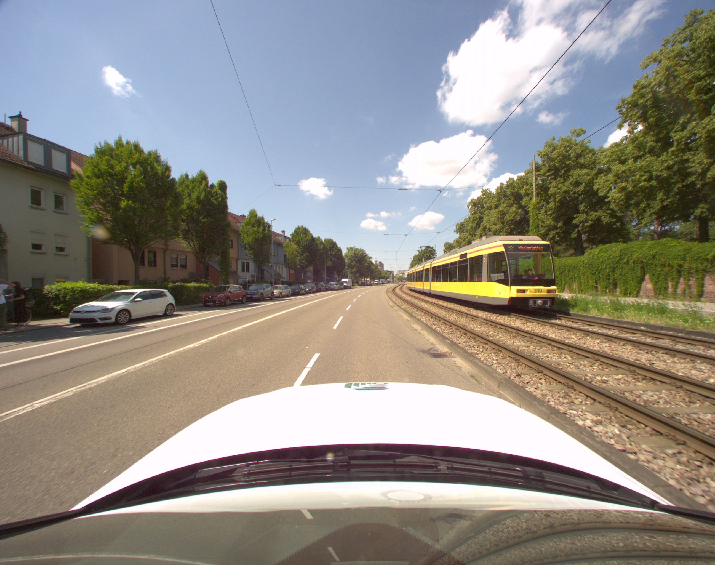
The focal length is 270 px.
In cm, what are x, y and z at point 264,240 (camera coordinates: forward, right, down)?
(3724, -1363, -555)

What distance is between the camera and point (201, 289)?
73.8 ft

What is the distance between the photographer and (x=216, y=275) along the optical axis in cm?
2925

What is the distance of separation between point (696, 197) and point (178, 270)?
39.9 m

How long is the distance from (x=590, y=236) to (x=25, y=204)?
5052 cm

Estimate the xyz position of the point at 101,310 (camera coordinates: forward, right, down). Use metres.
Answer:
(10.83, -10.54, 1.17)

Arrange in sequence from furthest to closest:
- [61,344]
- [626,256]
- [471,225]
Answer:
[471,225] > [626,256] > [61,344]

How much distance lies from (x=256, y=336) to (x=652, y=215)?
2719cm

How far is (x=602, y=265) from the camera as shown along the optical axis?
55.0 ft

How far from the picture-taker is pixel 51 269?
17.5 metres

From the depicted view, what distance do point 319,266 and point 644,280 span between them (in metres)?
57.2

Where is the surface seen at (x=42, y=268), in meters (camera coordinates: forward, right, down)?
(17.05, -20.40, -0.80)

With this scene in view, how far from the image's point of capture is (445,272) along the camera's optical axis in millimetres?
18975

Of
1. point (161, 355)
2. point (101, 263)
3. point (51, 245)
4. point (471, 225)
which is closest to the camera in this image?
point (161, 355)

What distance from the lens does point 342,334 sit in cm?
794

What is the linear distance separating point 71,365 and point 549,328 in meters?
11.7

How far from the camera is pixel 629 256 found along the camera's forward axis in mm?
14974

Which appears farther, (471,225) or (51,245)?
(471,225)

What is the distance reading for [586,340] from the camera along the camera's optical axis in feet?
21.3

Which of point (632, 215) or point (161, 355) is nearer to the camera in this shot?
point (161, 355)

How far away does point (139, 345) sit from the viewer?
6815 millimetres

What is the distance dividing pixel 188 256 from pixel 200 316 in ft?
63.1

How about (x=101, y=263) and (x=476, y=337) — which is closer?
(x=476, y=337)
